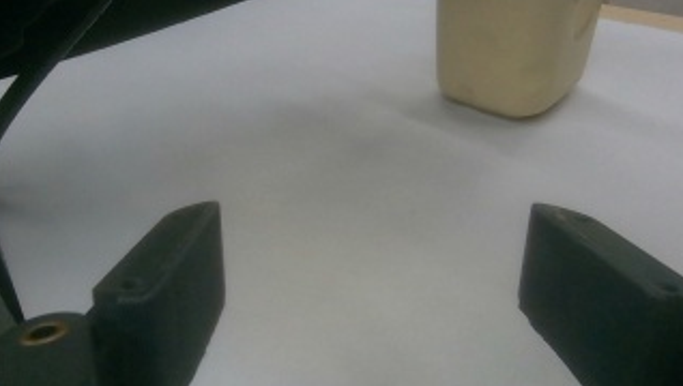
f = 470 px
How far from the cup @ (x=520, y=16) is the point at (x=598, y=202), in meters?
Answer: around 0.113 meters
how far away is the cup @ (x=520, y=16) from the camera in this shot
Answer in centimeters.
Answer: around 26.8 centimeters
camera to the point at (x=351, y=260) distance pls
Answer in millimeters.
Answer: around 233 millimeters
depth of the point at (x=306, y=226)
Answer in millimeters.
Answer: around 255 millimeters
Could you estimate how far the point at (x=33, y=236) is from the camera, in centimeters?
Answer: around 26.8 centimeters
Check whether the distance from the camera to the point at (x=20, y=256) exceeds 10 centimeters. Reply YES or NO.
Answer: YES
